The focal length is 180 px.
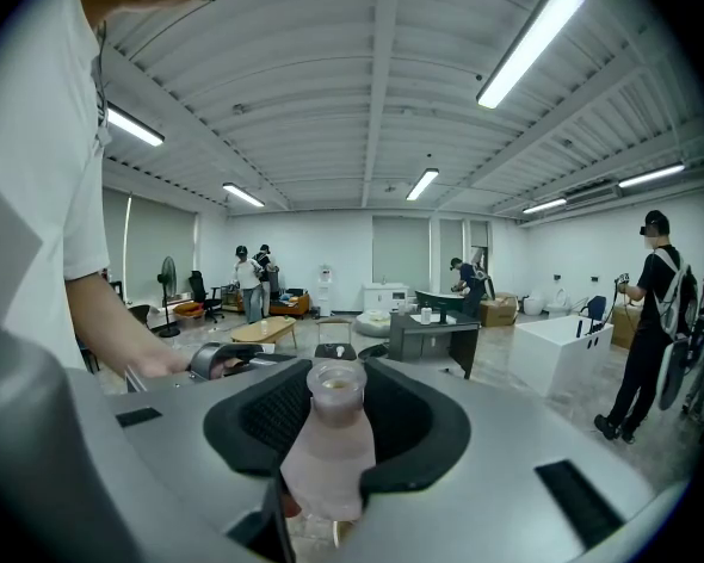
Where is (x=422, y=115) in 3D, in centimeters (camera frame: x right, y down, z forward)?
(83.8, -184.1, 148.6)

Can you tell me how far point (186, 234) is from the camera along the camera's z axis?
3.179 metres

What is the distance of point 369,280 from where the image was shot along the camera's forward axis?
15.385ft

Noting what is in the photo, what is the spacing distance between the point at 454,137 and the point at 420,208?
2663 millimetres

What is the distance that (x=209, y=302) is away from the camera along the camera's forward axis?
3453 mm

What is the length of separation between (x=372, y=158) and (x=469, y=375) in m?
2.897

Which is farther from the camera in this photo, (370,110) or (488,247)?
(488,247)

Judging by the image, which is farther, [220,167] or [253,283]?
[253,283]

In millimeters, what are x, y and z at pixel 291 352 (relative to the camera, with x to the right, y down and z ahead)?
(-887, 1074, 2506)

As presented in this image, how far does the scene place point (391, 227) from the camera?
4.688m

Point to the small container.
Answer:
(326, 452)

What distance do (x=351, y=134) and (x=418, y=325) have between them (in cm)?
238.1

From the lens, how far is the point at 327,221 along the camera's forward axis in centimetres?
460.1

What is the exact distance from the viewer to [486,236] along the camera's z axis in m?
4.822

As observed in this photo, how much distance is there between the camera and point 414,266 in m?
4.751

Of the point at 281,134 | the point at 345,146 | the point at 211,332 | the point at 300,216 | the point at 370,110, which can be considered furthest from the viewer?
the point at 300,216

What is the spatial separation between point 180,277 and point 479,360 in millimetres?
5967

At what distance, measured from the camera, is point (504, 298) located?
11.621 ft
